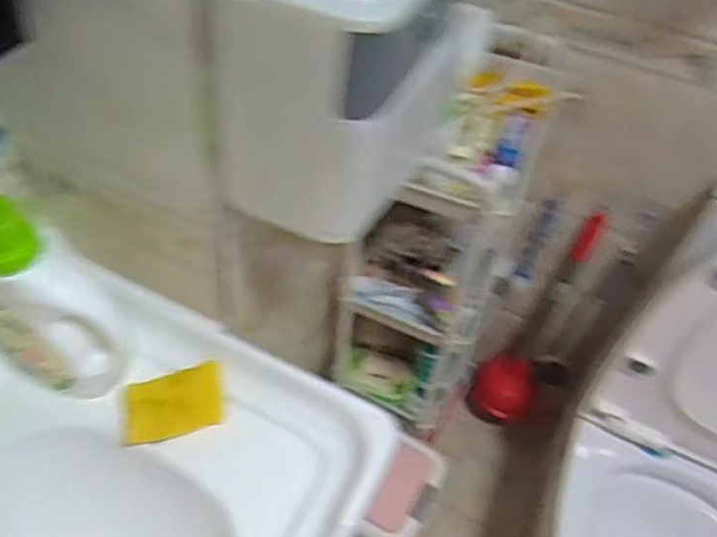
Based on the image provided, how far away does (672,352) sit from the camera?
1.069 meters

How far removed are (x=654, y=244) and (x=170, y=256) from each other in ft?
2.797

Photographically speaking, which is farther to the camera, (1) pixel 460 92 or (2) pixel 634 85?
(2) pixel 634 85

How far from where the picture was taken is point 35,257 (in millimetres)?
595

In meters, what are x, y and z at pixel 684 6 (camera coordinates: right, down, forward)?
(0.423, -0.342, 0.903)

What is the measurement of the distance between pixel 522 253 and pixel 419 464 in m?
0.460

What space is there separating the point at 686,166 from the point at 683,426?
1.344 feet

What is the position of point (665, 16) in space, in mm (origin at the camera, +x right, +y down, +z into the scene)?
(406, -336, 919)

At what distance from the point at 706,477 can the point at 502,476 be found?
0.466 meters

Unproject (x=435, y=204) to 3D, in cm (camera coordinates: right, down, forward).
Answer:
(9.3, -7.8, 82.4)

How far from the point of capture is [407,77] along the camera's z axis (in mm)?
530

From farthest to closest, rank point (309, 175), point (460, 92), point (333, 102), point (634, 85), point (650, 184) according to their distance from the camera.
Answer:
point (650, 184) → point (634, 85) → point (460, 92) → point (309, 175) → point (333, 102)

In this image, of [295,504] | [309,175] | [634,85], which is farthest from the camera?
[634,85]

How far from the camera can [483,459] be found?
4.976 feet

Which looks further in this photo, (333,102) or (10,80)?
(10,80)

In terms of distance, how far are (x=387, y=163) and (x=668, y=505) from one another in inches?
35.72

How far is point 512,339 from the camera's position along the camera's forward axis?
1452 mm

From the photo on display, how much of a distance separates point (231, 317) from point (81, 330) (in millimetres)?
156

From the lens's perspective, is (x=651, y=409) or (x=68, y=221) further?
(x=651, y=409)

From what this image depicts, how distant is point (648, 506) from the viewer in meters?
1.187

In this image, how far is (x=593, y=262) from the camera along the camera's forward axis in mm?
1263

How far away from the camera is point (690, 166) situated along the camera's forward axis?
107.3cm

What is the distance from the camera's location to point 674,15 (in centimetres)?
91.6
